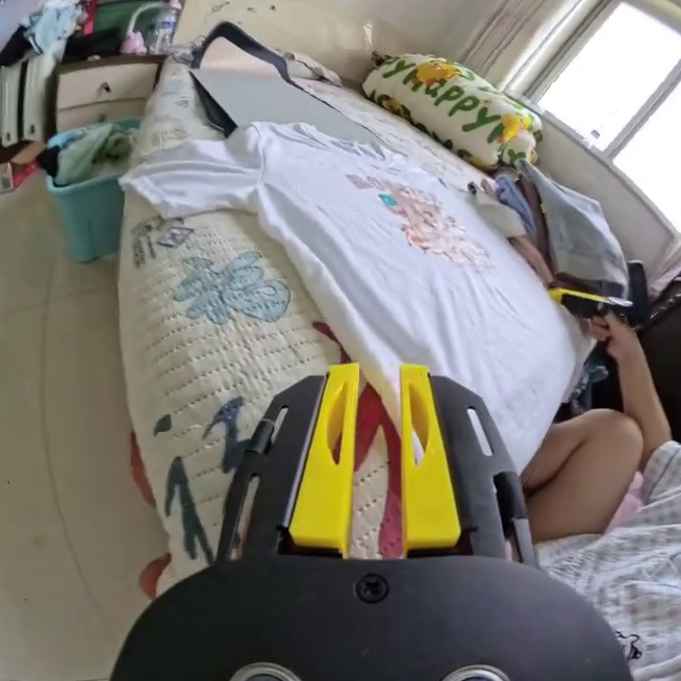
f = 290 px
How far apart are point x=301, y=523 and point x=144, y=316 in real space, point to point?
203 mm
How far back from the lens is point x=195, y=489?
140 mm
Work out how far point x=144, y=316 is from the camera's viewpoint.
197 mm
More than 100 mm between the camera and point x=301, y=523? (yes/no)
No
Point x=553, y=389 is how far from the camera?
283 mm
quick q: point x=457, y=318 under 150 mm from the cam? (yes/no)
No
Between point x=227, y=298 and point x=566, y=508, which is nearer the lens?
Point x=227, y=298
